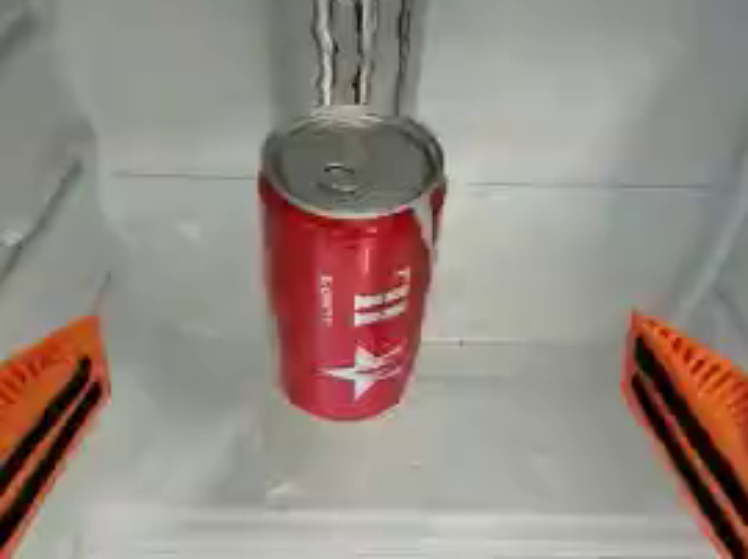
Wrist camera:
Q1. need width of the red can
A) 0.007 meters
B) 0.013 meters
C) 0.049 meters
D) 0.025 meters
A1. C) 0.049 meters

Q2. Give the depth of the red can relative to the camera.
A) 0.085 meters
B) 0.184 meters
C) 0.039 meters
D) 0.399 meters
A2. B) 0.184 meters

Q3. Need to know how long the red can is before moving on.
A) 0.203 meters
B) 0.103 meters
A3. B) 0.103 meters

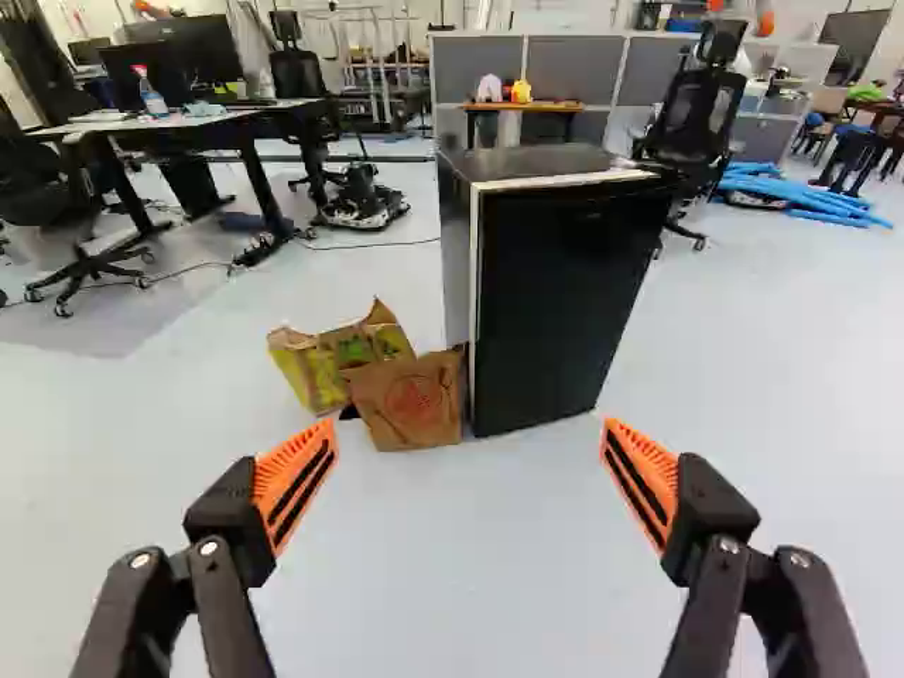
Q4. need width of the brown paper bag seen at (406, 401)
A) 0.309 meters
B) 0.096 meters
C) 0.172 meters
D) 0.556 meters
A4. A) 0.309 meters

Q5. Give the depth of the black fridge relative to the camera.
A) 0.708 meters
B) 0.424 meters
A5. A) 0.708 meters

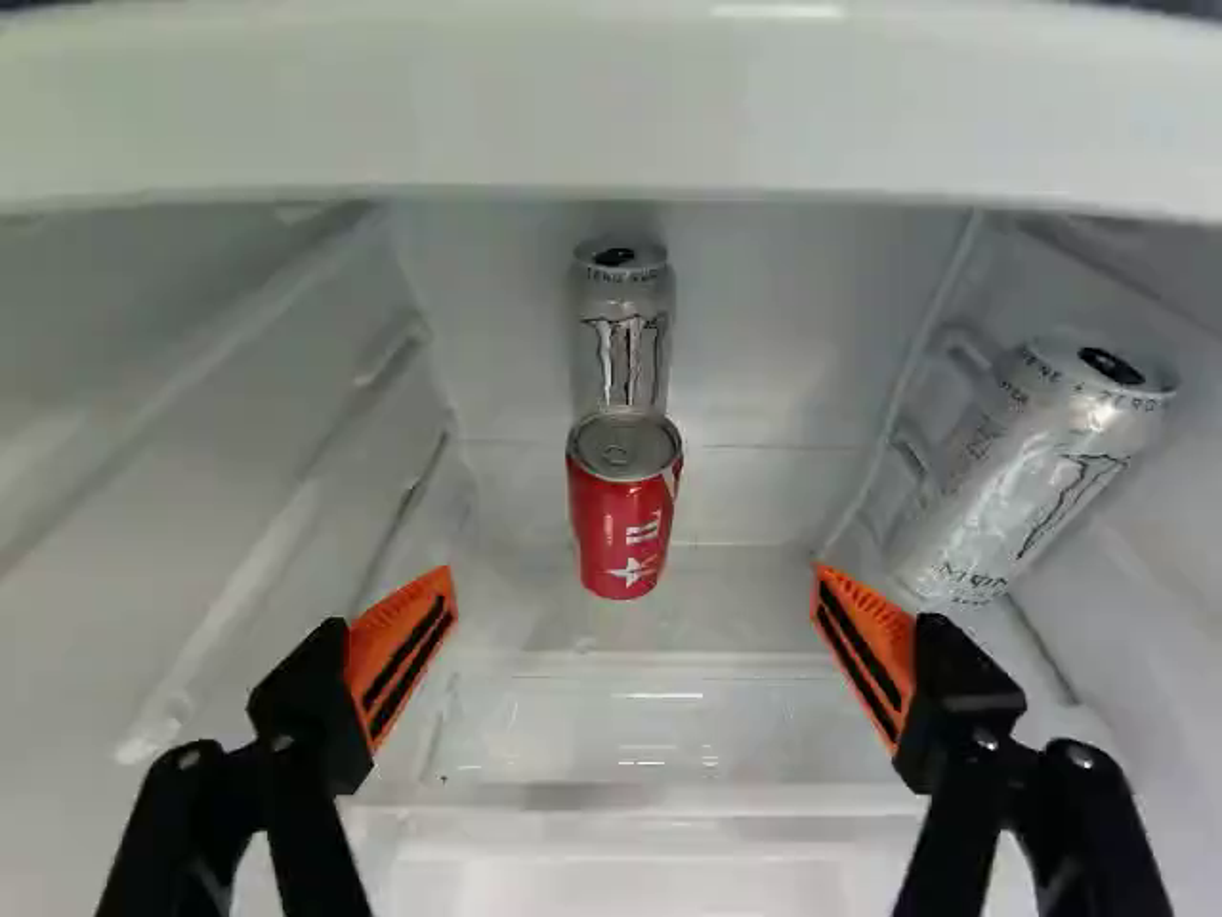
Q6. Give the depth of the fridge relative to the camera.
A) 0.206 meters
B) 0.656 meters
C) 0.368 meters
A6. A) 0.206 meters

